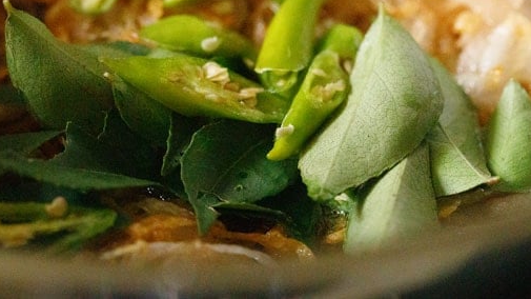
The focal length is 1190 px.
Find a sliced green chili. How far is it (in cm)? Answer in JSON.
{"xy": [200, 87], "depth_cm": 22.0}
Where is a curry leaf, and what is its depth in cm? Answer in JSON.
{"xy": [375, 114], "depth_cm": 21.2}
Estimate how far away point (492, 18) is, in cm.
25.4
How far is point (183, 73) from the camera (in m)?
0.221
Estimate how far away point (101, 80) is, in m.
0.220
